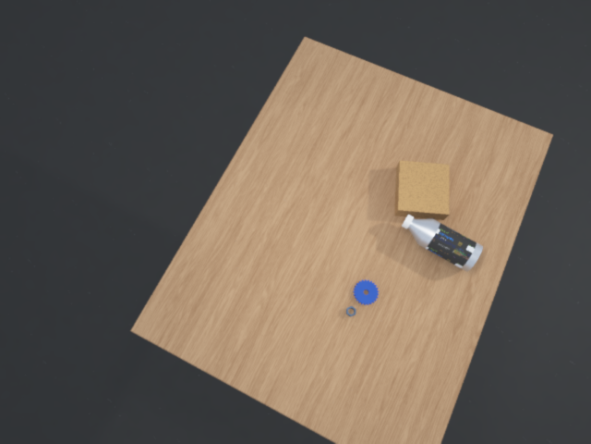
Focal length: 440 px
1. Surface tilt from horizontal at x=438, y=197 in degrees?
0°.
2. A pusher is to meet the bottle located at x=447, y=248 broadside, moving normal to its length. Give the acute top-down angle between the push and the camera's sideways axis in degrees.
54°.
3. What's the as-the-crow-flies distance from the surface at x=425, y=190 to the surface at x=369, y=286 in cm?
24.6 centimeters.
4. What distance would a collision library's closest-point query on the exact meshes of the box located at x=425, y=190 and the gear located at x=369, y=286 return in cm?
16.2 centimeters.
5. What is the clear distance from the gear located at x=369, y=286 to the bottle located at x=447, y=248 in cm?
12.7 centimeters.
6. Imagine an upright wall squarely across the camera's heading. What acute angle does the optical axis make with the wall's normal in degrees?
72°.
